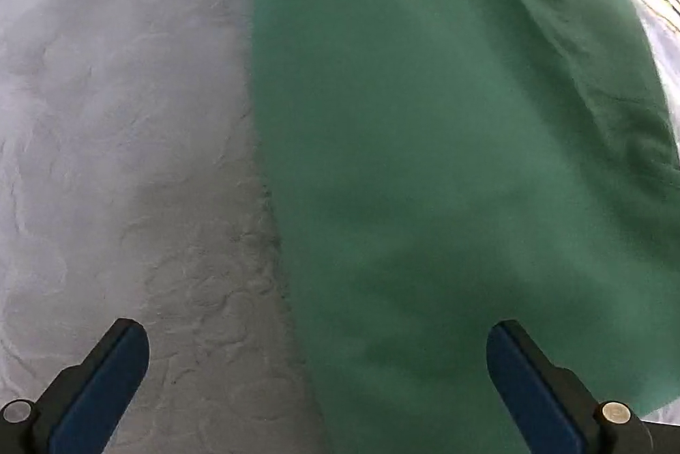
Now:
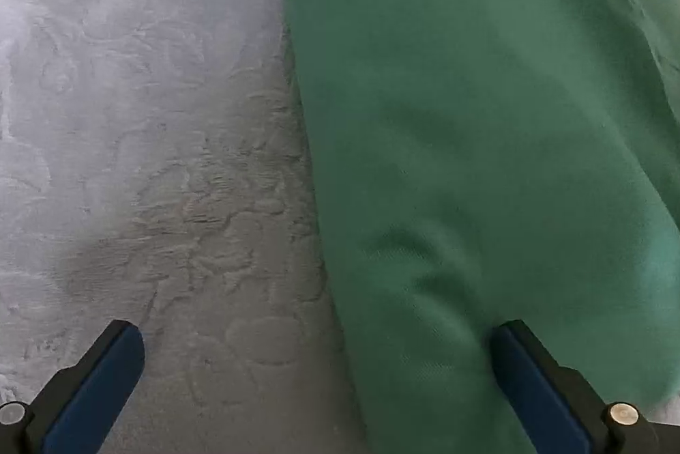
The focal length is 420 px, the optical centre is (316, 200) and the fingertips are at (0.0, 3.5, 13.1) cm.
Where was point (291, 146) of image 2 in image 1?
[275, 228]
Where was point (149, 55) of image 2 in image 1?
[144, 150]
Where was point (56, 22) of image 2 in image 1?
[55, 118]
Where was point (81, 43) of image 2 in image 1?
[81, 140]
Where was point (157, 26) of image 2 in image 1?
[148, 120]
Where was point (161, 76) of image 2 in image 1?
[156, 170]
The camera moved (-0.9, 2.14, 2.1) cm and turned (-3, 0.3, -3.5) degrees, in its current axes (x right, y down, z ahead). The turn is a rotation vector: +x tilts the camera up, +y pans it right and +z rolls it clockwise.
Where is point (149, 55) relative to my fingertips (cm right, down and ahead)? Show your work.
Match in image 1: (144, 150)
Lens distortion: too large to triangulate
Depth: about 14.4 cm
Right of the camera: about -6.3 cm
Down from the camera: about -5.5 cm
Offset = (right, down, depth) - fingertips = (-6.3, -5.5, 14.4) - (0.0, 3.5, 13.1) = (-6.3, -9.0, 1.3) cm
Would the fingertips close on that exact spot? no
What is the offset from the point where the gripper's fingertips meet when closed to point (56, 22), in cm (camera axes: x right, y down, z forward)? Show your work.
Match in image 1: (55, 118)
Lens distortion: too large to triangulate
Depth: about 13.9 cm
Right of the camera: about -10.8 cm
Down from the camera: about -7.4 cm
Offset = (right, down, depth) - fingertips = (-10.8, -7.4, 13.9) - (0.0, 3.5, 13.1) = (-10.8, -10.9, 0.8) cm
Would the fingertips close on that exact spot? no
